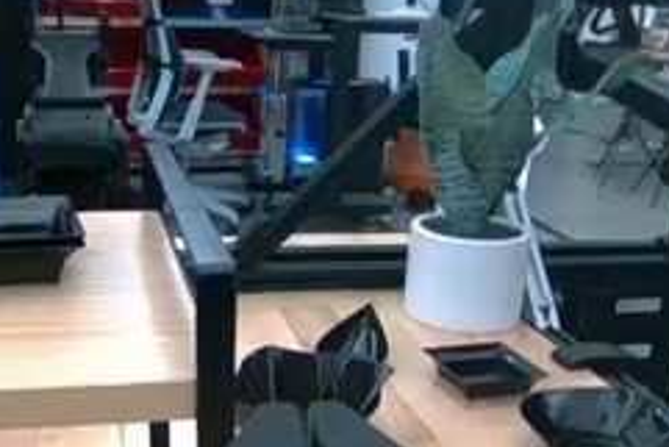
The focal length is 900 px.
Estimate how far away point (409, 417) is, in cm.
56.1
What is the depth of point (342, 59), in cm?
416.9
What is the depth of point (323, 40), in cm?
409.0
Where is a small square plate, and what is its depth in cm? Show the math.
Position in the image: (487, 370)
Edge pixels: (438, 374), (533, 366)
Size in the image = sqrt((533 - 438)^2 + (374 - 366)^2) = 95 px
True size: about 6.8 cm
Distance from the camera = focal length * true size / size in the image = 900 * 6.8 / 95 = 64.4 cm
